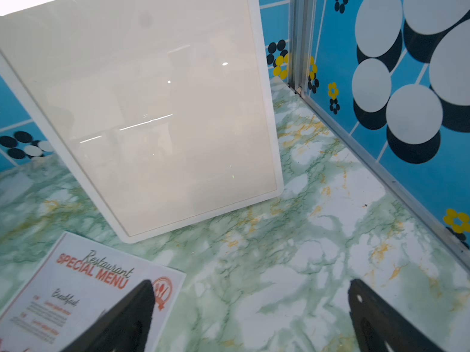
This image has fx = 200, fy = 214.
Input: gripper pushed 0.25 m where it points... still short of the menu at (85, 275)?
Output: no
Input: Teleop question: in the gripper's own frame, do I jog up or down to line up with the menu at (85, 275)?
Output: down
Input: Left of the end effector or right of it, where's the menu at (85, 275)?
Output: left
